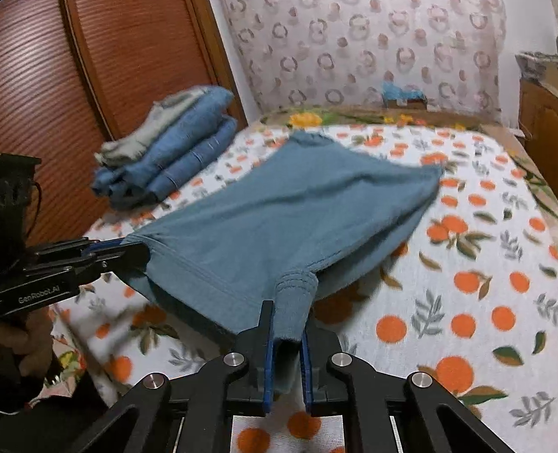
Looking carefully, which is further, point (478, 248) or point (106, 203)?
point (106, 203)

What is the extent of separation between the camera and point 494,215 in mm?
203

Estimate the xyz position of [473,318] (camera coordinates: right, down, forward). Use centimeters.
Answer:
(13.6, 6.2, 13.9)

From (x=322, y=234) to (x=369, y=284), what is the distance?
0.053 metres

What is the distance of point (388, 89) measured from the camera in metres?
1.655

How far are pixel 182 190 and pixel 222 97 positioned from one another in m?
0.206

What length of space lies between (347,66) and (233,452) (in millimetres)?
2193

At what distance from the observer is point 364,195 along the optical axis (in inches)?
9.77

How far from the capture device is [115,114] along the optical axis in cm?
80.4

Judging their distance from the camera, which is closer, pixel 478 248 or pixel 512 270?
pixel 512 270

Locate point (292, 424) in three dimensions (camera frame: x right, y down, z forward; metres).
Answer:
(0.007, 0.116, 0.124)

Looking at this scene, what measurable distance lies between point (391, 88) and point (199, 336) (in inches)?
80.58

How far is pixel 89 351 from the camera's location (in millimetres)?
194

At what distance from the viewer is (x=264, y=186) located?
10.64 inches

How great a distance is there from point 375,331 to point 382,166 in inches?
7.70

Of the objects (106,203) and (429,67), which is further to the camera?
(429,67)

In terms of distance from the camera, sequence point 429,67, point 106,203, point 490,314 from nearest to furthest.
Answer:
point 490,314 < point 106,203 < point 429,67

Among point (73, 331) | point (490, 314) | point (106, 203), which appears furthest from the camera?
point (106, 203)

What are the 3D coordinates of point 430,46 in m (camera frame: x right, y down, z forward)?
(1.059, -1.327, 1.333)

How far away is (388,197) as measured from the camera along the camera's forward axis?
9.35 inches

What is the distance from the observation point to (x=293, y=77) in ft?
6.453

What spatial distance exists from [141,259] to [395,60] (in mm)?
2090

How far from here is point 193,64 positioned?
110.6 cm
